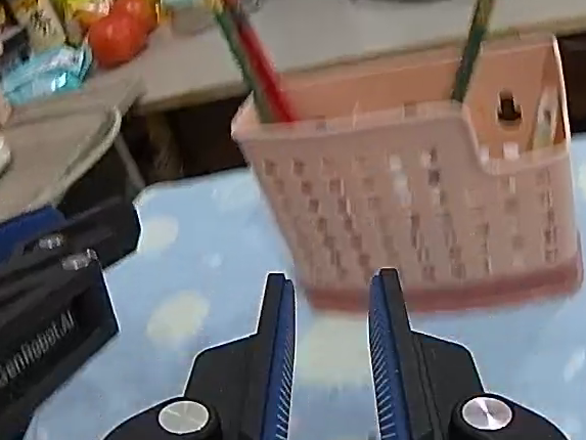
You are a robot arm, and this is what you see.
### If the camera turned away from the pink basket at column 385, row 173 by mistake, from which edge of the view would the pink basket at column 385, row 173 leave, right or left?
right

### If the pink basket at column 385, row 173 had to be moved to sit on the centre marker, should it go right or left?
left

